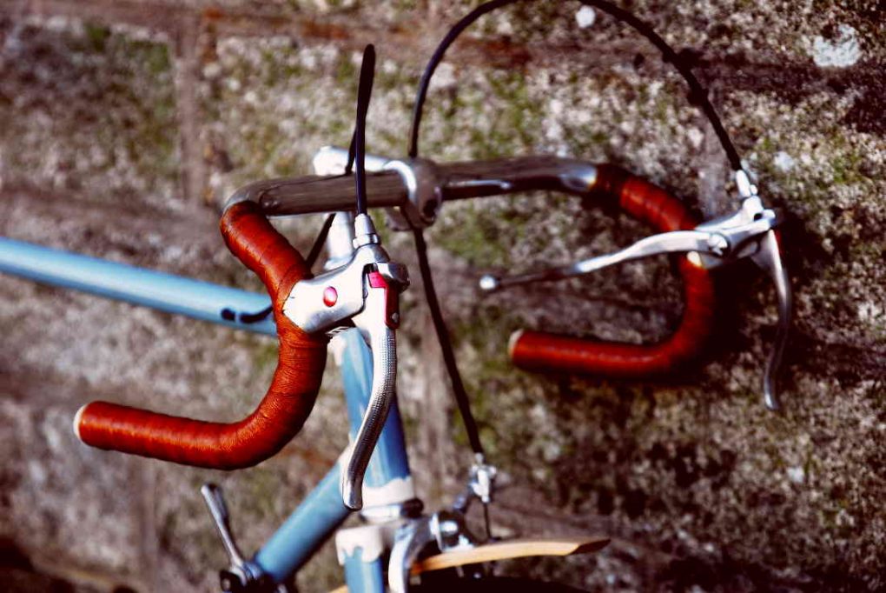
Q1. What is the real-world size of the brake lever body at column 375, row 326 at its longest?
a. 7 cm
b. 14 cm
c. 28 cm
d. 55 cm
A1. b. 14 cm

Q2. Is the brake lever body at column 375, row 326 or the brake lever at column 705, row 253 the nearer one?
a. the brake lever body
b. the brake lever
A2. a. the brake lever body

